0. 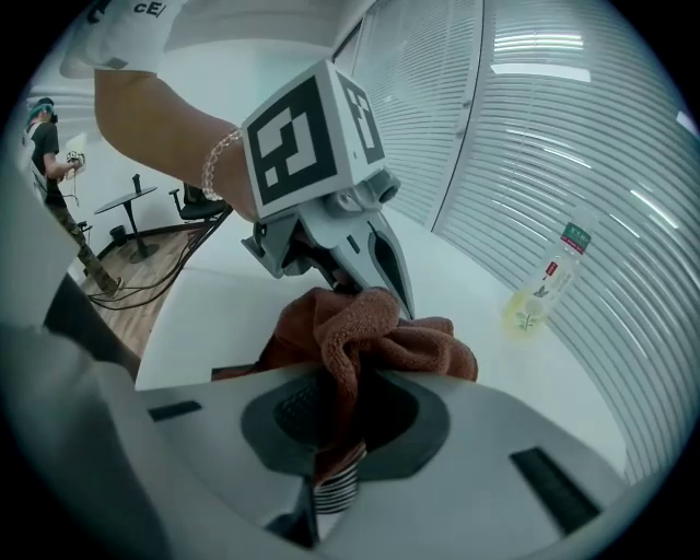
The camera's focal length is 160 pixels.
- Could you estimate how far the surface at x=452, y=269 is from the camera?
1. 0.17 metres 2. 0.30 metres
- 2.
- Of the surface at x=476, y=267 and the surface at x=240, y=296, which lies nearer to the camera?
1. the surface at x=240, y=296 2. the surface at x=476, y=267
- 1.
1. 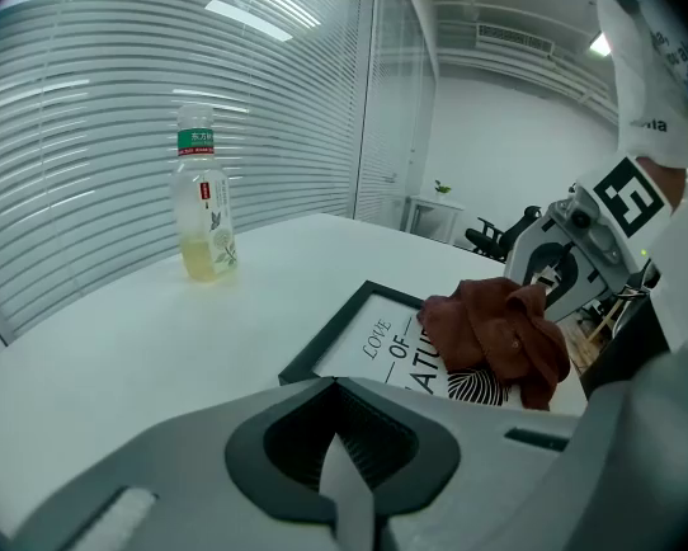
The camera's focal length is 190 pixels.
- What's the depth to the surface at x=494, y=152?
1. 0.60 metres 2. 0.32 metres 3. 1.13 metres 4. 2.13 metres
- 4.
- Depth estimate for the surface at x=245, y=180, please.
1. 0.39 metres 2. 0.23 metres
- 1.
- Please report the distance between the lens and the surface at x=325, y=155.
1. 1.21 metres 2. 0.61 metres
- 2.
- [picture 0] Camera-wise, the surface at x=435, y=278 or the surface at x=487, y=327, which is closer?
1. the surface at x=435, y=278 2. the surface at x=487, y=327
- 2.
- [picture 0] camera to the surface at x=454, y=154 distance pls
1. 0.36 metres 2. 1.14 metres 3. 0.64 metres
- 1.
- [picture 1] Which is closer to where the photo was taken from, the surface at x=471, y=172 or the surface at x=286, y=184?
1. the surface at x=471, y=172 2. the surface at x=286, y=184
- 2.
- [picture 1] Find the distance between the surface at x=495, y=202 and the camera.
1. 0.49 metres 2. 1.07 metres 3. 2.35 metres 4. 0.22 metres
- 3.
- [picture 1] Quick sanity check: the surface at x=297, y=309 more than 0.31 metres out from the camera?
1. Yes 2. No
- 2.
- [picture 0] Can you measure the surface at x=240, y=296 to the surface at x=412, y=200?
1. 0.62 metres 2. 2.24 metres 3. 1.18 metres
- 1.
